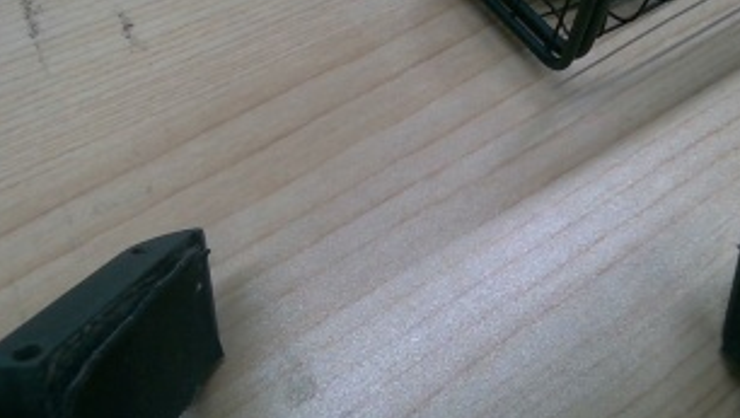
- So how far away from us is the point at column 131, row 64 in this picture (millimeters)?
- 136 mm
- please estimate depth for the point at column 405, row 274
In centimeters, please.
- 10.5 cm
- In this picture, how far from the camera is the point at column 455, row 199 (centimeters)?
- 11.2 cm
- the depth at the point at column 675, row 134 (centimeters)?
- 11.4 cm
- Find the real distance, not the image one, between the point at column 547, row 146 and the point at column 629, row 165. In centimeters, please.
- 1.8 cm
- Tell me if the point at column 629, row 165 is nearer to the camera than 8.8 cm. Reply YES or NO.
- NO
